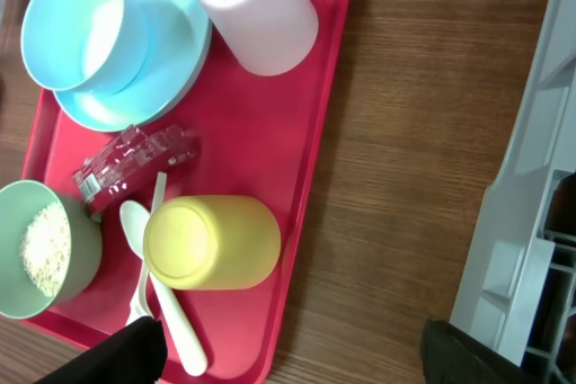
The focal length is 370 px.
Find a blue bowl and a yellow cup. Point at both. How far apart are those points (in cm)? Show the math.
Blue bowl: pixel (85, 35), depth: about 36.3 cm
Yellow cup: pixel (212, 237), depth: about 21.3 cm
Gap in the image plane: about 24.7 cm
Depth gap = 36.3 - 21.3 = 15.0 cm
Distance = sqrt(gap in the image plane^2 + depth gap^2) = sqrt(24.7^2 + 15.0^2) = 28.9 cm
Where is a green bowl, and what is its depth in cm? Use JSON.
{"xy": [15, 296], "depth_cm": 33.2}
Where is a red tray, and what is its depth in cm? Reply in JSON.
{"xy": [255, 116], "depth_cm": 30.4}
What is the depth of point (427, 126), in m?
0.26
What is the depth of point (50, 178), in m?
0.37
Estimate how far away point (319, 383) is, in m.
0.27
